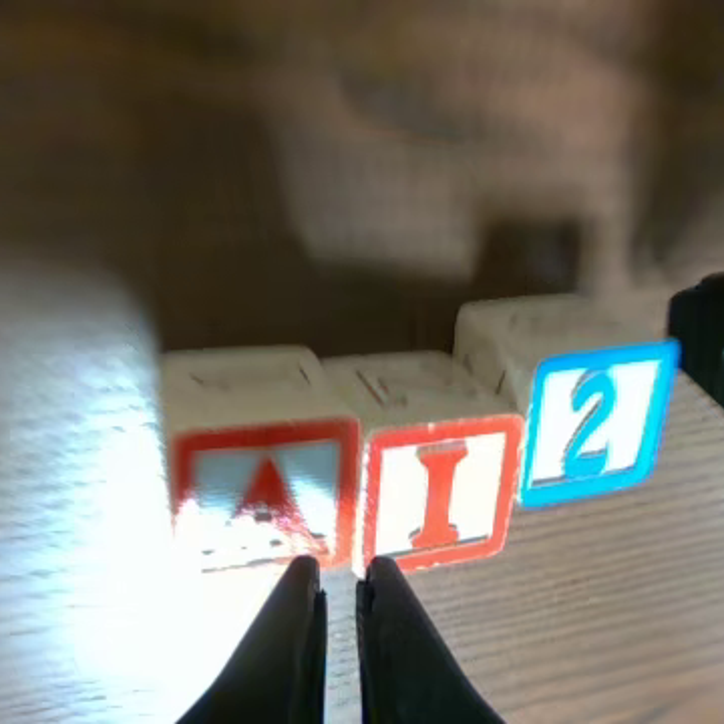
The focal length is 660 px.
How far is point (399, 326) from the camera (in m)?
0.130
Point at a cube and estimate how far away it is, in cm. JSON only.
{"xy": [570, 363], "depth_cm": 10.7}
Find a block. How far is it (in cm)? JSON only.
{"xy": [441, 429], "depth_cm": 10.4}
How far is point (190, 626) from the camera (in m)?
0.143
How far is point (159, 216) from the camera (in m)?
0.108
